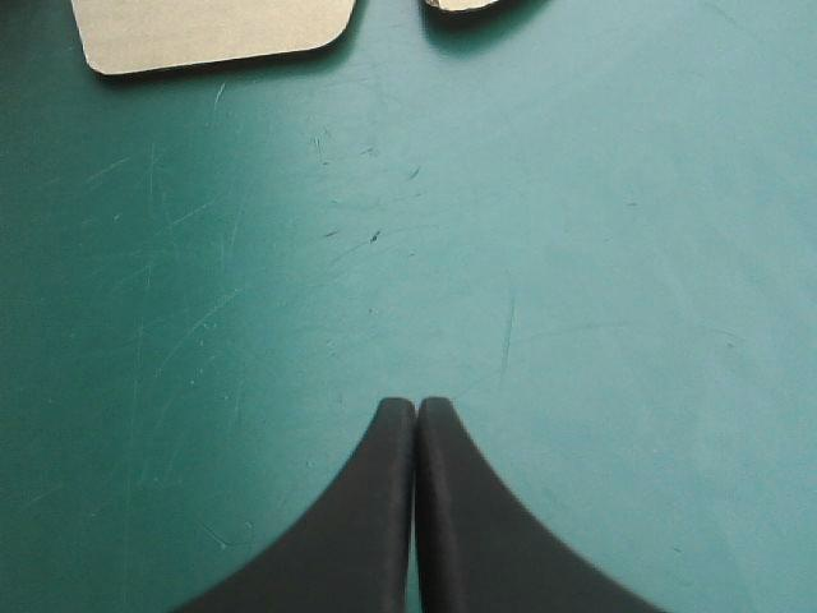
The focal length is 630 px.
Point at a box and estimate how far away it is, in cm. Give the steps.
Position in the image: (217, 32)
Edge pixels: (81, 38), (336, 38)
Apparent size = 336 - 81 = 255 px
Physical size ≈ 12.1 cm
Distance from the camera = focal length * physical size / apparent size = 630 * 12.1 / 255 = 29.9 cm
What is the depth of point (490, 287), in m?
0.24
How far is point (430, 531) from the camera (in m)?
0.08
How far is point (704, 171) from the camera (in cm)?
25.1
